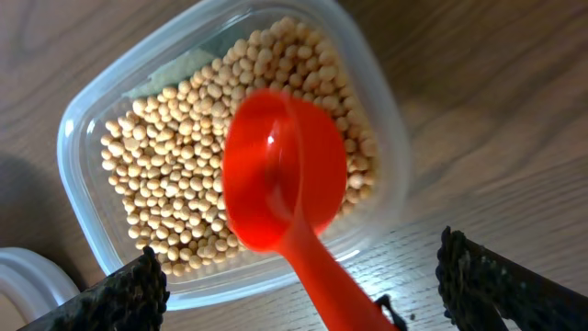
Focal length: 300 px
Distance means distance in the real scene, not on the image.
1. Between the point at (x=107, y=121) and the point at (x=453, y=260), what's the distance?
Somewhere around 16.5 centimeters.
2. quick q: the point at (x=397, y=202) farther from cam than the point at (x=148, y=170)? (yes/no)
No.
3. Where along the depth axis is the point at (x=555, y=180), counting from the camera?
15.1 centimeters or so.
